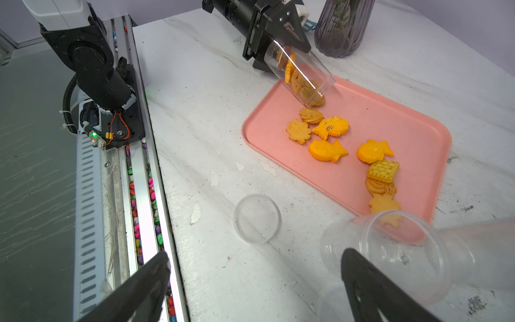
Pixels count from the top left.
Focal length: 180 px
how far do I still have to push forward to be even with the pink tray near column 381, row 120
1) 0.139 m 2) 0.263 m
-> 2) 0.263 m
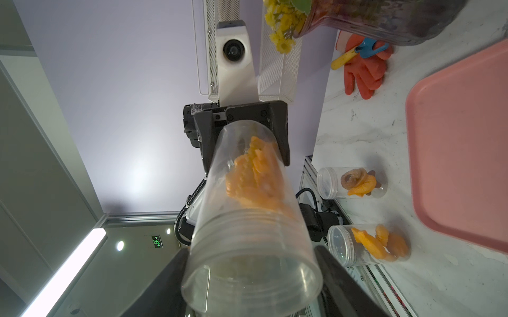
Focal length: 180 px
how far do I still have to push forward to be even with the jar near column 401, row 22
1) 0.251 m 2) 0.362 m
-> 1) 0.251 m
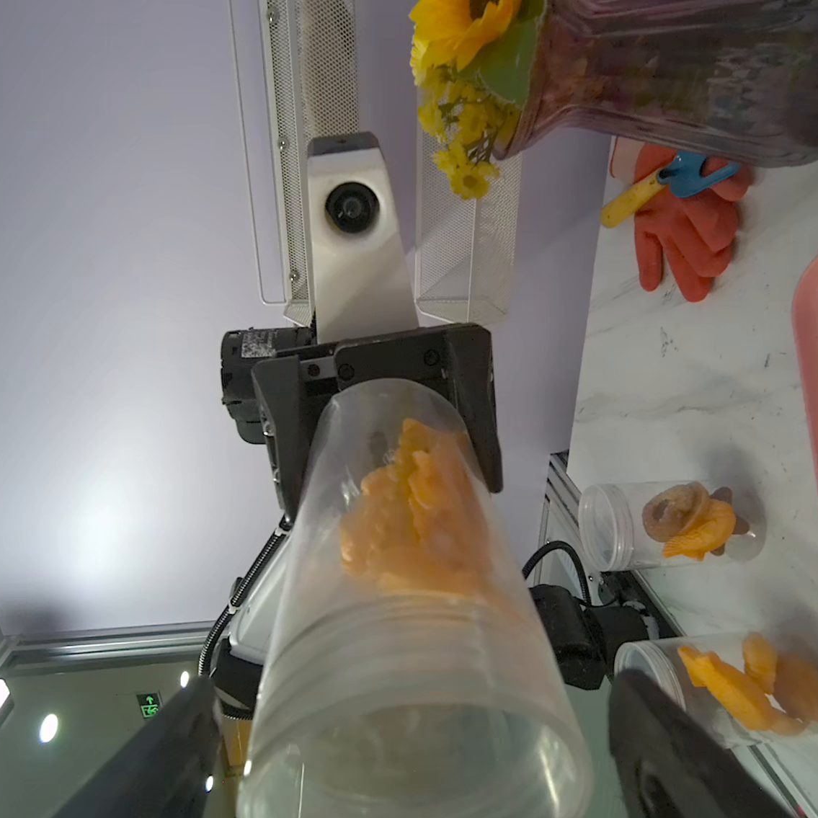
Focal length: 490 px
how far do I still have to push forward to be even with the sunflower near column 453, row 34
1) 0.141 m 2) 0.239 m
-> 2) 0.239 m
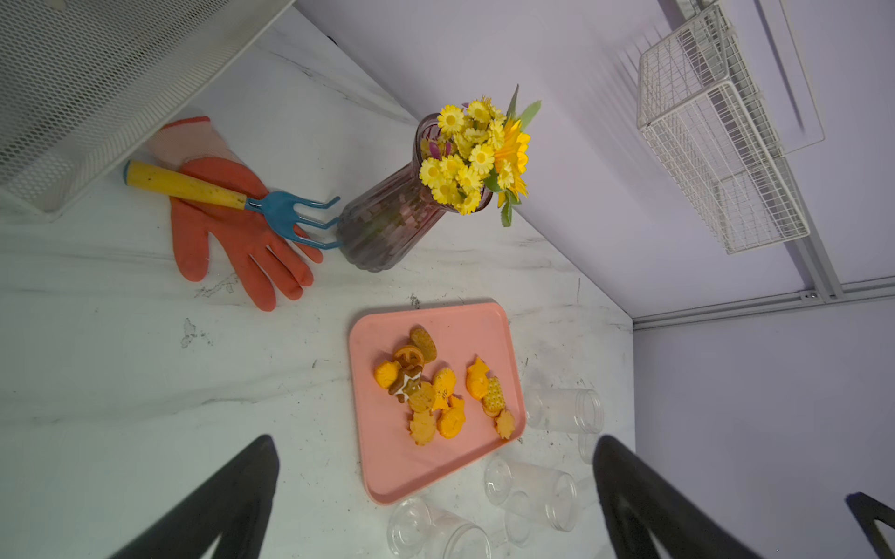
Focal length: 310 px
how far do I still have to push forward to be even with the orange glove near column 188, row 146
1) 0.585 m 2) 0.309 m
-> 2) 0.309 m
